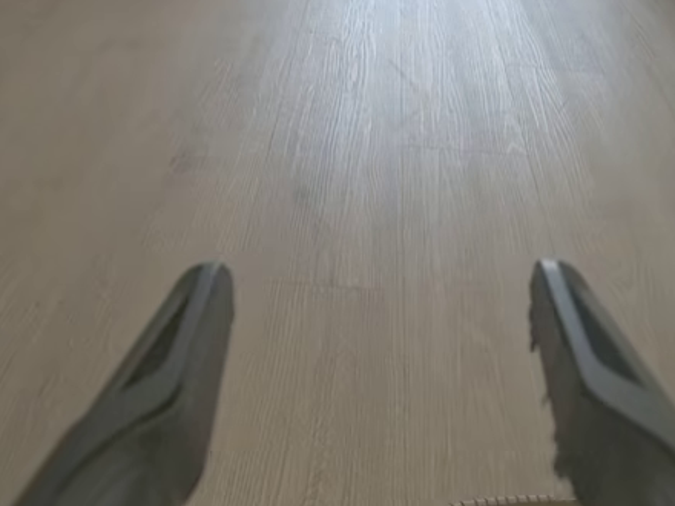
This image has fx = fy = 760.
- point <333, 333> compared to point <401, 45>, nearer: point <333, 333>
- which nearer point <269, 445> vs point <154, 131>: point <269, 445>
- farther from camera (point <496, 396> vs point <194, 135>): point <194, 135>
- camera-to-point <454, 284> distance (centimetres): 84
